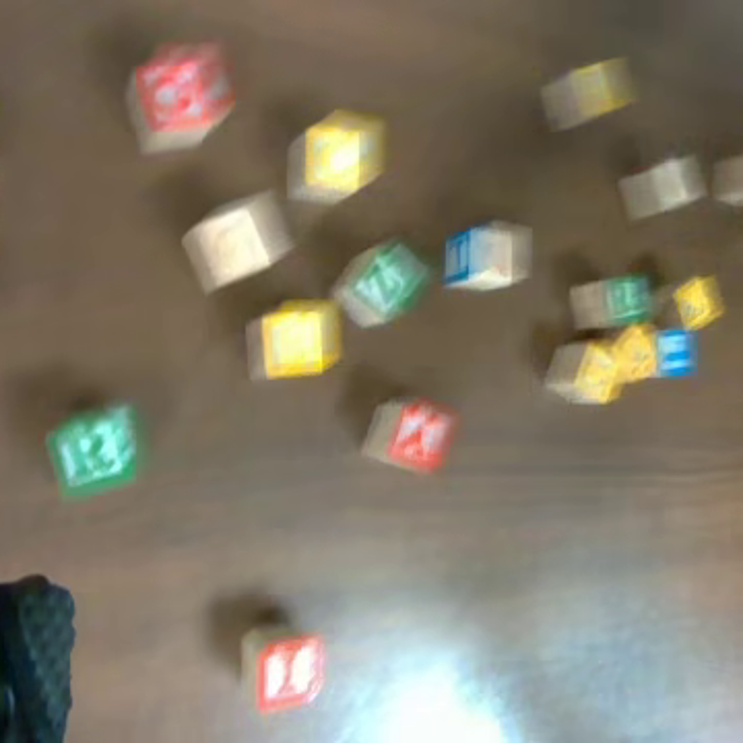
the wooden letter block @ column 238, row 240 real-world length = 55 mm
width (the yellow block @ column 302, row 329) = 39 mm
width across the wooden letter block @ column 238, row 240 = 34 mm
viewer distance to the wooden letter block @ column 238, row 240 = 324 mm
